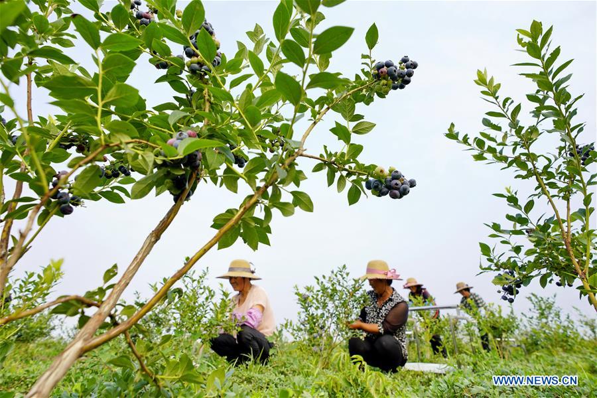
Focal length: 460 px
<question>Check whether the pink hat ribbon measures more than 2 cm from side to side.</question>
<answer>yes</answer>
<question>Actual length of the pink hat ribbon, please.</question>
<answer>29 cm</answer>
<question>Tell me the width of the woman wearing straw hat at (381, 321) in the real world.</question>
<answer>49 cm</answer>
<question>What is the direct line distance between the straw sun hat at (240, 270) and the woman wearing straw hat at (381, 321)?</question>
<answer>138 cm</answer>
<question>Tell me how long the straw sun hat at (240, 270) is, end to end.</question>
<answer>36 cm</answer>
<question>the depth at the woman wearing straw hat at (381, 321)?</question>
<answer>391 cm</answer>
